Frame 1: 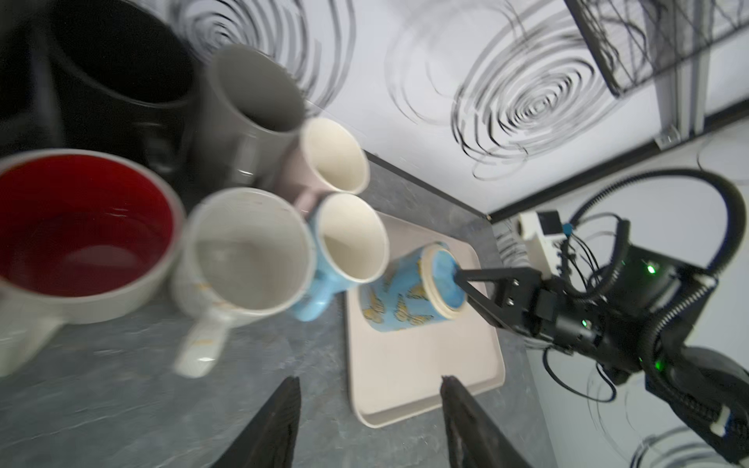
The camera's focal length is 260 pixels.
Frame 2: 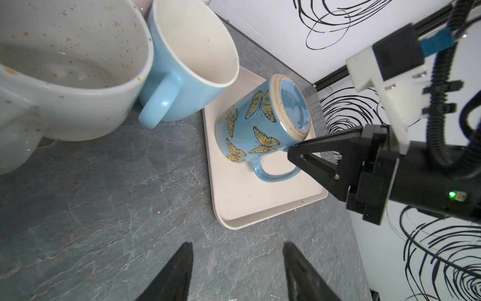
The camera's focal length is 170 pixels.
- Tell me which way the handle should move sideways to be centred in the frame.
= right
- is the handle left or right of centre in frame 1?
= left
